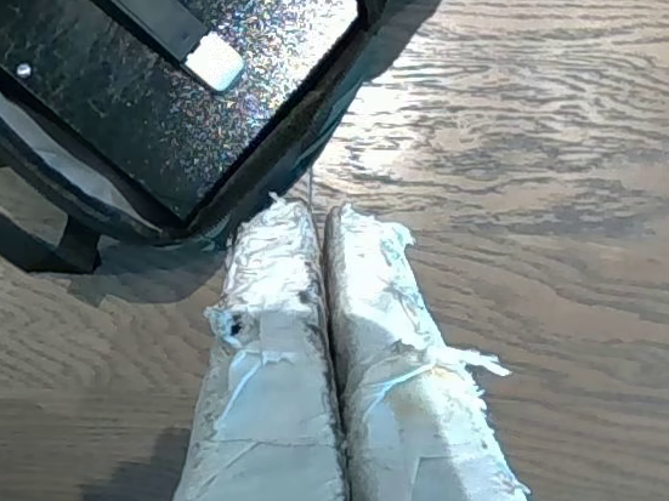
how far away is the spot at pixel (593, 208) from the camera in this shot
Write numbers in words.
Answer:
Sixty-one centimetres.
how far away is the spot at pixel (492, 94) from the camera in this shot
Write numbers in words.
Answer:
Sixty-one centimetres.
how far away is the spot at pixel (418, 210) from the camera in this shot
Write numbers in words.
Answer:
Sixty centimetres.
